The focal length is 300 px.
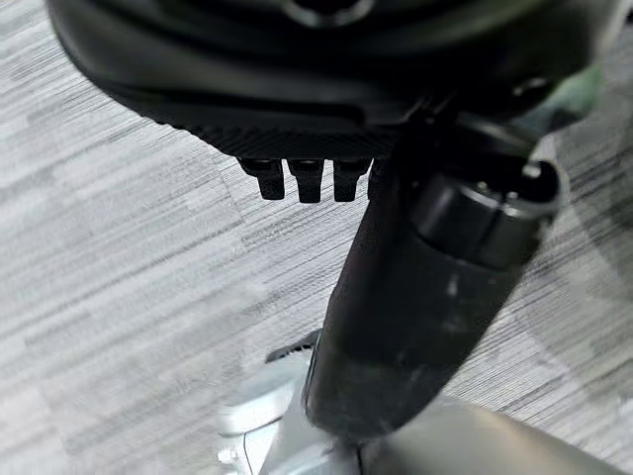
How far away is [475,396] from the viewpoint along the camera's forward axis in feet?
1.803

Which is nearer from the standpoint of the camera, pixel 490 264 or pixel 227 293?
pixel 490 264

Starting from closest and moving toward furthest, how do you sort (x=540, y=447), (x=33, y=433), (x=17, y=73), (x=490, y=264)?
(x=490, y=264) < (x=540, y=447) < (x=33, y=433) < (x=17, y=73)

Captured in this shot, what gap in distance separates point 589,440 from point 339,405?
28.21 inches

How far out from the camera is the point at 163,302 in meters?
0.575

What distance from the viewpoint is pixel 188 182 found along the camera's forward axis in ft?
1.998

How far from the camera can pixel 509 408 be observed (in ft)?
1.795

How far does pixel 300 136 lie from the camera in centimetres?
6.8

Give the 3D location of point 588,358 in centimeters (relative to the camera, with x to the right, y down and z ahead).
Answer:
(48.2, 20.5, 56.2)

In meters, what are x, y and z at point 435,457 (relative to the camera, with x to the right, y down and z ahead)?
(0.037, 0.075, 0.108)

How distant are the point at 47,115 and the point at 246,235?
0.503m

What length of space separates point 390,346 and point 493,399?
609 millimetres

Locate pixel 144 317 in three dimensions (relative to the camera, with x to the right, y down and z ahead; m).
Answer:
(-0.356, 0.128, 0.570)

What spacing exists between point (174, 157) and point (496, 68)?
68.7cm

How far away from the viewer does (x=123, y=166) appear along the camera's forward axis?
61.2 cm

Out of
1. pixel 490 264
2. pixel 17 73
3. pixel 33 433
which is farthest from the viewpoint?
pixel 17 73

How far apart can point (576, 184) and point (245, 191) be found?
26.44 inches

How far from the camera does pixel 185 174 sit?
0.611 m

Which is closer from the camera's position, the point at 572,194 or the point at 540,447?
the point at 540,447

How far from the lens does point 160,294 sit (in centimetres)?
57.7

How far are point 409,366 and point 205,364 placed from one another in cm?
58.1

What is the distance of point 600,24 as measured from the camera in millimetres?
42

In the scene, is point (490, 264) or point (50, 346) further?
point (50, 346)
